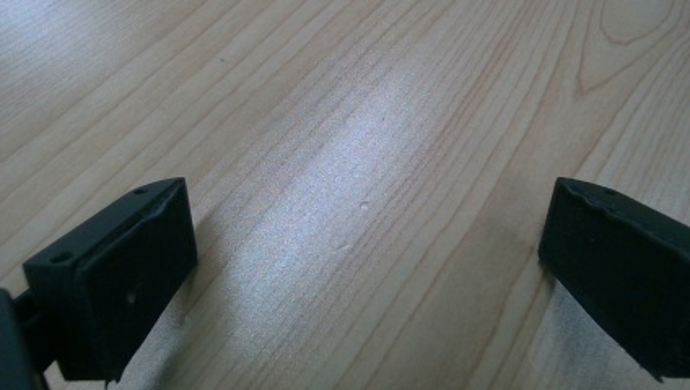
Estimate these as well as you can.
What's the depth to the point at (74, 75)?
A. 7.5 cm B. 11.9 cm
B
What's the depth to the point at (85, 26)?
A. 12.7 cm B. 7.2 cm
A
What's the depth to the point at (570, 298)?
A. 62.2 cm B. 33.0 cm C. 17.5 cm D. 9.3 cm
D
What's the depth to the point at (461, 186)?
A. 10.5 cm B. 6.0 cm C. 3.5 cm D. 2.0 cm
A
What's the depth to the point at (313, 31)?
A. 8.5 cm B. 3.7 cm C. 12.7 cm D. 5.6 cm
C
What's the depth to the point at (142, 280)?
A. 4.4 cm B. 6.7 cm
B
